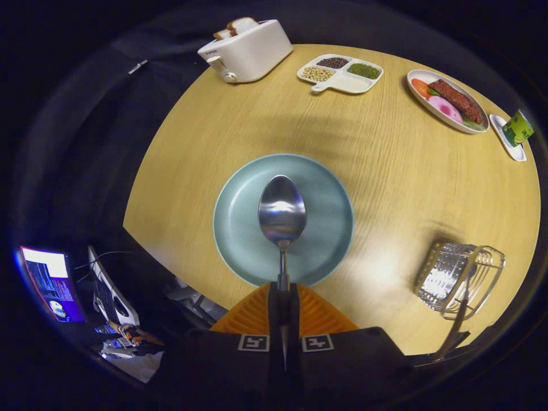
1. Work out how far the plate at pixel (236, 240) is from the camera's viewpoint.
I'd say 28.0 cm.
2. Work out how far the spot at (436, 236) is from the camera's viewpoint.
I'd say 18.7 cm.
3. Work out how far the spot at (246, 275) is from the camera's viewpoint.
I'd say 25.2 cm.
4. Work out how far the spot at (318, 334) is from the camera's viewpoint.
I'd say 7.0 cm.
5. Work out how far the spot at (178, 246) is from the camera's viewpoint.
I'd say 32.7 cm.
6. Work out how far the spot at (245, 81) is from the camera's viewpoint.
I'd say 34.6 cm.
